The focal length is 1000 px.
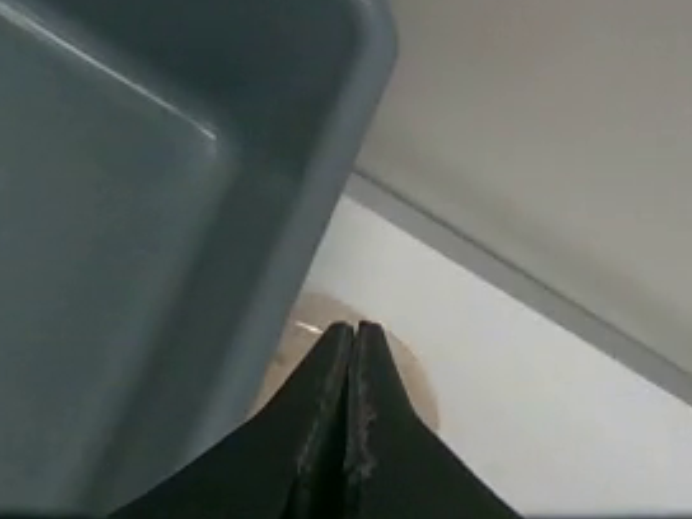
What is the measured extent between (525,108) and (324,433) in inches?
18.33

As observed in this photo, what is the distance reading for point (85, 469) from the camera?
19.24 inches

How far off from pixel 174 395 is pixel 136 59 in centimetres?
22.3

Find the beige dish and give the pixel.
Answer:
(413, 380)

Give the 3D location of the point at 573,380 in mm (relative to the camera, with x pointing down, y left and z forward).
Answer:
(79, -151, 657)

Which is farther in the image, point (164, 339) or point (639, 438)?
point (639, 438)

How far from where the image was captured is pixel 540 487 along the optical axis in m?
0.607

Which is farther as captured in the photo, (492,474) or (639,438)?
(639,438)

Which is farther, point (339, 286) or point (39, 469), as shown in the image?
point (339, 286)

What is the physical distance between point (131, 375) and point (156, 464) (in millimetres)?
120

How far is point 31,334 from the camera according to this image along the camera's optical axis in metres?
0.504

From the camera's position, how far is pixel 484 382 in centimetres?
62.4

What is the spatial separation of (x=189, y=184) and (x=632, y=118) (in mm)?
248

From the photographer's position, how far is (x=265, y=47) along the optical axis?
0.533 m

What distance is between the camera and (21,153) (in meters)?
0.534

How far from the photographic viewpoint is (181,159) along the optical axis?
1.890 feet

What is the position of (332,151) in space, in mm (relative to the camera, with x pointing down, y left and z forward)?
(-49, 6, 450)

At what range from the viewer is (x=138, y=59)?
1.878 feet
